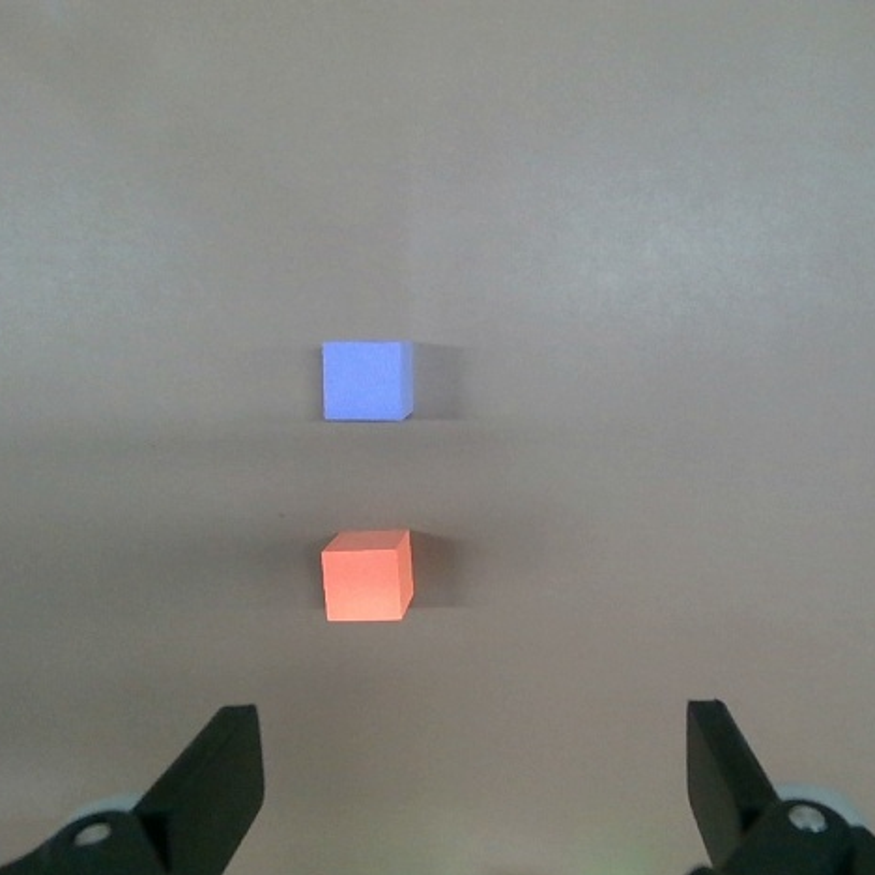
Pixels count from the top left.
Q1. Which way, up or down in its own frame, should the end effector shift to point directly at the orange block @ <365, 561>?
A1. Down

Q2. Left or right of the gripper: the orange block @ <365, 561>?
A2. Left

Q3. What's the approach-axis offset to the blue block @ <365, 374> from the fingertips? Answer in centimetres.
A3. 39.8 cm

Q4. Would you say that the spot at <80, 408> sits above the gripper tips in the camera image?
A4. Yes

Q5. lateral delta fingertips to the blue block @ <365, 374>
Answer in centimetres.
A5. Left 10.5 cm

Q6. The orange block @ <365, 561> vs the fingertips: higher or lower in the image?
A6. Higher

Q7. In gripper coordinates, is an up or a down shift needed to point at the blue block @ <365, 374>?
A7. Up

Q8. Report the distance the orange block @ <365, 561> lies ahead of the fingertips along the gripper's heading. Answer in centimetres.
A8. 41.5 cm

